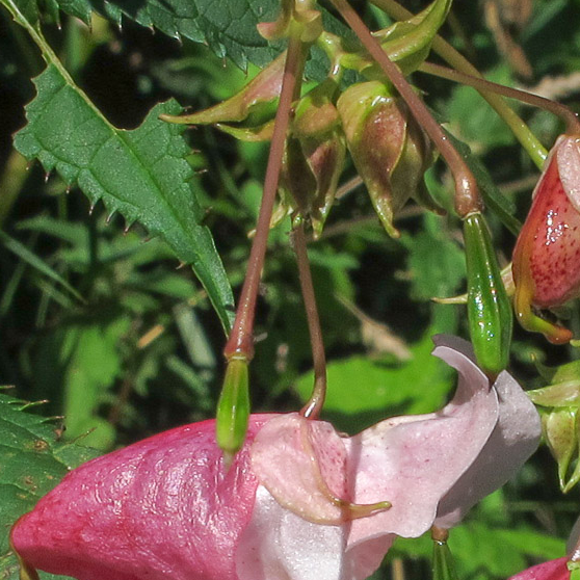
The distance from the camera to point column 88, row 555 is 14.7 centimetres.
distance from the pink and white flower at column 296, row 551 to the green leaf at column 125, row 172 is roughly 4.3 centimetres
Point column 272, row 490 and point column 569, row 164 sit about 3.3 centimetres from each other.
The distance separating point column 153, row 530 and point column 88, row 555 is roughly 0.6 centimetres.
Along the camera's viewing axis, the green leaf at column 125, row 172 is 16.6 centimetres out.
